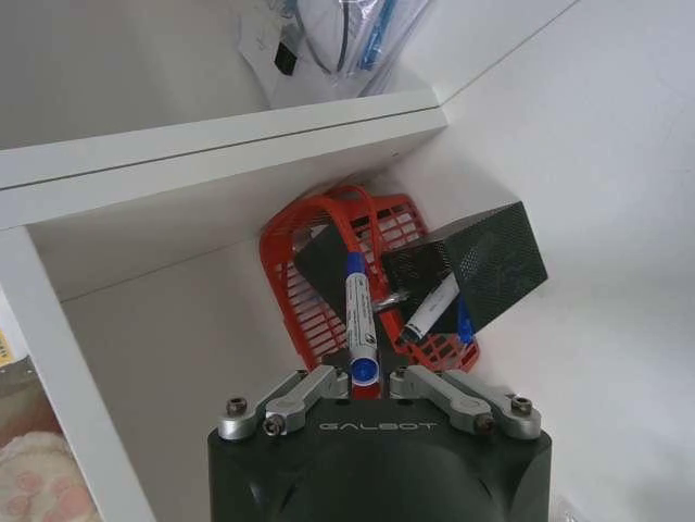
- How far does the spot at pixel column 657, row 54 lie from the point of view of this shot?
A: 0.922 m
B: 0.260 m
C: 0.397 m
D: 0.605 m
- B
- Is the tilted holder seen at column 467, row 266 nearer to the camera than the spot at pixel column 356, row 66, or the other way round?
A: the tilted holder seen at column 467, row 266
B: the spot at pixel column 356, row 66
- A
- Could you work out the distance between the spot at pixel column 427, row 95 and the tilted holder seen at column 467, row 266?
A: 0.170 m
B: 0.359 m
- A
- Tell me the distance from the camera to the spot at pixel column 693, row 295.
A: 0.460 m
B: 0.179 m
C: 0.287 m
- C
